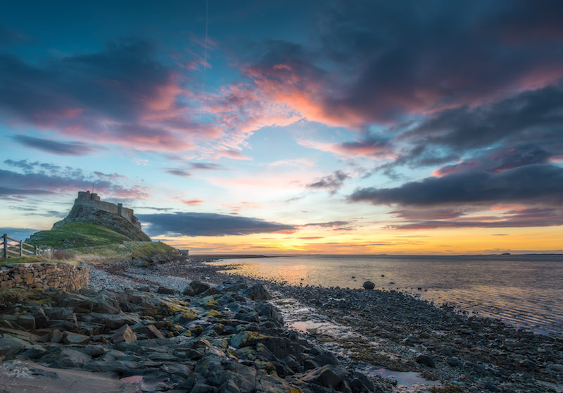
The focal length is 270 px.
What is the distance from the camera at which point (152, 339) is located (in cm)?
1161

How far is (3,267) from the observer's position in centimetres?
1455

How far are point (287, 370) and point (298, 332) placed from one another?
9.32 m

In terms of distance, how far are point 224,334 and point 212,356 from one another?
5563 mm

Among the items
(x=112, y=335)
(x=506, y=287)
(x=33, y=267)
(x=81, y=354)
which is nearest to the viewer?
(x=81, y=354)

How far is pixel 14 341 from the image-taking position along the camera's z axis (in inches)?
348

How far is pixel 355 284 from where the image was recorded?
47.8 meters

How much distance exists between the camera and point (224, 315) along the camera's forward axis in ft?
61.3

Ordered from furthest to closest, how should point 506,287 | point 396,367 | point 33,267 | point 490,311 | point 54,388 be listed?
1. point 506,287
2. point 490,311
3. point 33,267
4. point 396,367
5. point 54,388

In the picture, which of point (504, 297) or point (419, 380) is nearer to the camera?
point (419, 380)

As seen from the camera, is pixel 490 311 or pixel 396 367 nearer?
pixel 396 367

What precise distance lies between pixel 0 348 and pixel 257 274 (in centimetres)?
6660

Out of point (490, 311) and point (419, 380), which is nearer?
point (419, 380)

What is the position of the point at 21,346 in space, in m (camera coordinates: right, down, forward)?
(-8.62, 4.96, 8.87)

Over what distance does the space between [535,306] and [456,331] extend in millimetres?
17349

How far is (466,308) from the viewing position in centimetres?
2833

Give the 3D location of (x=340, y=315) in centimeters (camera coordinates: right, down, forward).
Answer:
(548, 1092, 2462)

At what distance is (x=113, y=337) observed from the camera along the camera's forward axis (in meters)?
11.2

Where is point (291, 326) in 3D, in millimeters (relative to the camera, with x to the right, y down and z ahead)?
(751, 10264, 21141)

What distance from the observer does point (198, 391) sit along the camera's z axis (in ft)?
24.7

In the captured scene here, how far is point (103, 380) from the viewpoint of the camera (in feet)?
25.7

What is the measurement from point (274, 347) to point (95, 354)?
276 inches

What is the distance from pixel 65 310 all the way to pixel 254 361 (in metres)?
9.05
